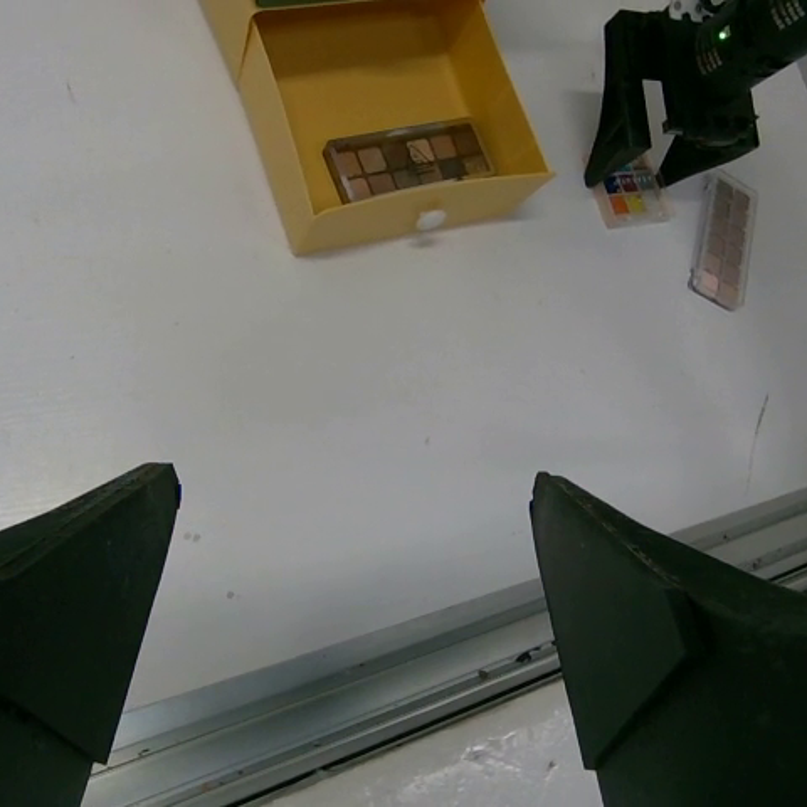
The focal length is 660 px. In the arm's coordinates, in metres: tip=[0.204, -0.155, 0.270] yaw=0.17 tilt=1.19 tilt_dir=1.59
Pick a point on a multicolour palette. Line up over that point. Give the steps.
Multicolour palette: pixel (379, 163)
Going straight down, the gripper lands at: (208, 554)
Gap right in the picture ~ 0.097 m
Gap up in the picture ~ 0.280 m
Picture right, in the arm's axes = (cos(yaw), sin(yaw)) = (cos(0.17), sin(0.17)) = (0.986, 0.169)
Picture up, in the arm's axes = (-sin(yaw), cos(yaw)) = (-0.169, 0.986)
Move = gap right * picture right + gap up * picture up = 0.097 * (0.986, 0.169) + 0.280 * (-0.169, 0.986) = (0.048, 0.292) m
Goal = tip + move = (0.204, -0.155) + (0.048, 0.292) = (0.252, 0.137) m
Length of the move = sqrt(0.048**2 + 0.292**2) = 0.296 m
Lined up before the move (within 0.02 m)? 0.296 >= 0.02, so no
